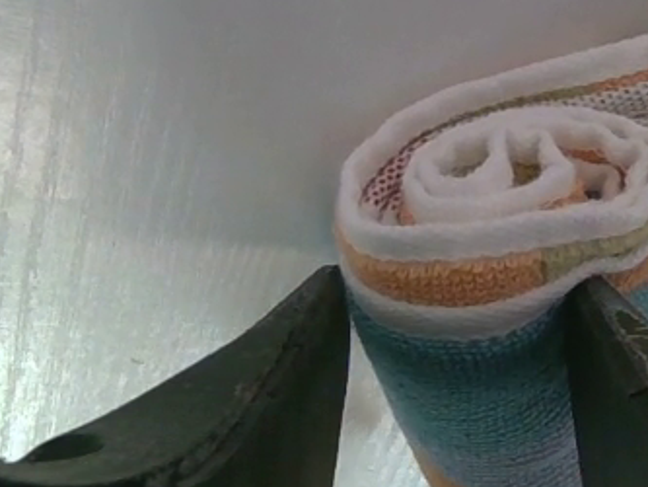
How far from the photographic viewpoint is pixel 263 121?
140 mm

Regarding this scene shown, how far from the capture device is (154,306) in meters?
0.16

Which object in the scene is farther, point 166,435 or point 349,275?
point 349,275

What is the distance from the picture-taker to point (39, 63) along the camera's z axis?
12.6 cm

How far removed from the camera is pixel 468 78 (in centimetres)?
14.3

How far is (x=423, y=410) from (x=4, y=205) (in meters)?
0.07

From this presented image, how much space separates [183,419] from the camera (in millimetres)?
86

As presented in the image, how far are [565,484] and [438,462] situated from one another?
2.5 cm

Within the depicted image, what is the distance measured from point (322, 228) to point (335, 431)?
0.128 ft

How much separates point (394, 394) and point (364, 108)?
0.05m

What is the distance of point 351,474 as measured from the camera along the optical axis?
20.6 cm

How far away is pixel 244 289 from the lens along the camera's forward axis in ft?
0.53

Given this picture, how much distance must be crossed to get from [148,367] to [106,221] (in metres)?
0.04

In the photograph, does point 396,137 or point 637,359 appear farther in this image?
point 396,137

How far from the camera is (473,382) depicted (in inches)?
5.43

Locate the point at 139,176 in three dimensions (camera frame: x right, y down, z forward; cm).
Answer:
(-2.9, -1.1, 14.1)

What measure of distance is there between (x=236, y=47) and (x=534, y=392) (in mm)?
75

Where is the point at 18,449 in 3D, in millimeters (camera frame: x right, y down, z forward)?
(-57, 39, 174)

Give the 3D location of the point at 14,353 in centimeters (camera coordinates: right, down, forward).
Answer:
(-5.3, 1.9, 15.9)

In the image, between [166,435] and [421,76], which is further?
[421,76]

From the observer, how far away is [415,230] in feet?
0.41
